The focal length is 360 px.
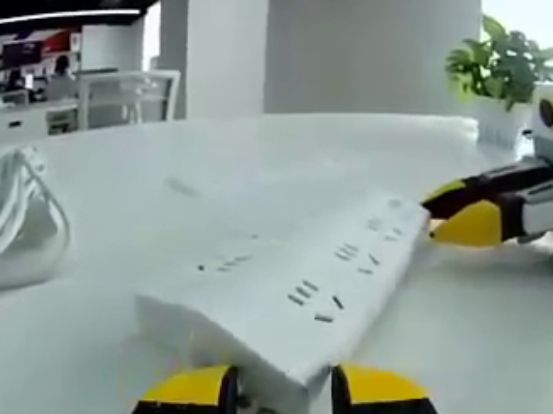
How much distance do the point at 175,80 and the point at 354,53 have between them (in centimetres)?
185.7

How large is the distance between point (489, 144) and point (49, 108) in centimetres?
208.3

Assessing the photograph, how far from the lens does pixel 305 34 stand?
10.241 ft

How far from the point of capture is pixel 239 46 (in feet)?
8.304

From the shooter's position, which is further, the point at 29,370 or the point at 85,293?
the point at 85,293

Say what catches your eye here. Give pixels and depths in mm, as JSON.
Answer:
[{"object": "power strip", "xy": [295, 279], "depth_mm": 139}, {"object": "potted plant", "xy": [501, 73], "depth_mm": 754}]

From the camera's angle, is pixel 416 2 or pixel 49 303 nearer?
pixel 49 303

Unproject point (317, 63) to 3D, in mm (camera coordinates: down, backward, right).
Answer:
(-1311, -3085, 370)

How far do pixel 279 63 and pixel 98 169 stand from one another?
3412 millimetres

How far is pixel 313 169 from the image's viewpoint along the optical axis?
1.416ft

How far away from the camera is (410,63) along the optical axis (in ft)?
7.718

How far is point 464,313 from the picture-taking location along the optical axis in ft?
0.573

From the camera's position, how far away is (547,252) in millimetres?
238

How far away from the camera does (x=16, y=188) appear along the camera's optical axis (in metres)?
0.201

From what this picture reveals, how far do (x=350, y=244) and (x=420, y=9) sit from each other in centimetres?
264.5

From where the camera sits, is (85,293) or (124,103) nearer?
(85,293)

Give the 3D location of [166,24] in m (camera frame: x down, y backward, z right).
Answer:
(-1.420, -2.452, -0.863)

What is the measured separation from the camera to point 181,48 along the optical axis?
2319mm
